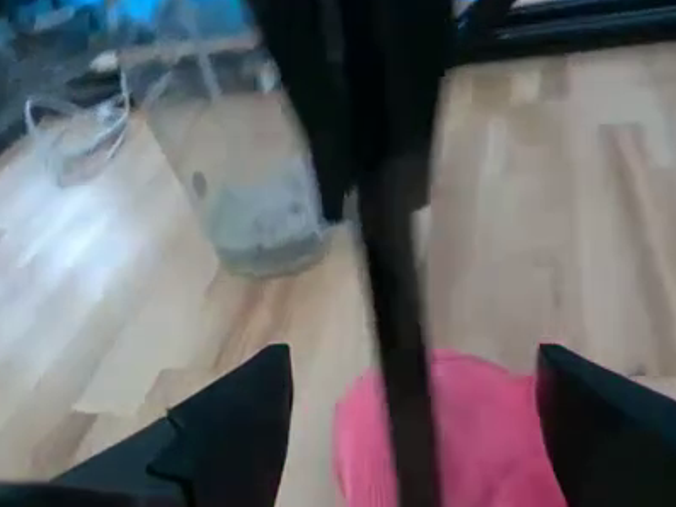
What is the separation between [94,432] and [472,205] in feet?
0.84

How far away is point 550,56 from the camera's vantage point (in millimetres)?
476

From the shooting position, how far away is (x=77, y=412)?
0.31 metres

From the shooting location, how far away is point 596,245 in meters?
0.30

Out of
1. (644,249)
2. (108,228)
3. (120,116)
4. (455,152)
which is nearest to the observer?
(644,249)

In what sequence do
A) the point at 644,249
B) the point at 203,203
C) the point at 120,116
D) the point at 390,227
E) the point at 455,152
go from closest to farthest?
the point at 390,227 < the point at 644,249 < the point at 203,203 < the point at 455,152 < the point at 120,116

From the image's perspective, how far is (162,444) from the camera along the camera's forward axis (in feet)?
0.22

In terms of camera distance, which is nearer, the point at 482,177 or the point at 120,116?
the point at 482,177

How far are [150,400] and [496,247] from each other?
211 millimetres

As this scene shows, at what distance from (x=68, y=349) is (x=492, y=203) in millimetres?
283

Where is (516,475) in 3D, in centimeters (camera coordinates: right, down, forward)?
(5.8, 7.2, 17.2)

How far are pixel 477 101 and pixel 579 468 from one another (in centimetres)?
40.8

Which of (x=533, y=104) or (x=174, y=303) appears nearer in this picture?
(x=174, y=303)

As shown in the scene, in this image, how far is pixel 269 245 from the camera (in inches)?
13.59

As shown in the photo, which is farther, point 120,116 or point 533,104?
point 120,116

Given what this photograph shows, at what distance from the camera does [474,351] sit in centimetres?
26.5

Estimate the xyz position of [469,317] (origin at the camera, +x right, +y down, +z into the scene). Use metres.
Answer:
(0.068, 0.033, 0.283)

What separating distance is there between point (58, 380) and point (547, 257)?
293 mm

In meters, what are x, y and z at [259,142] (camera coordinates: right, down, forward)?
(-0.042, -0.060, 0.307)

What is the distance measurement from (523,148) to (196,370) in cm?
26.2

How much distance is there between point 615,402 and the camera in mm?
75

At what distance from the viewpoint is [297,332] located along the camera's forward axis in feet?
1.01

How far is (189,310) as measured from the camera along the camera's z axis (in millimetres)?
348
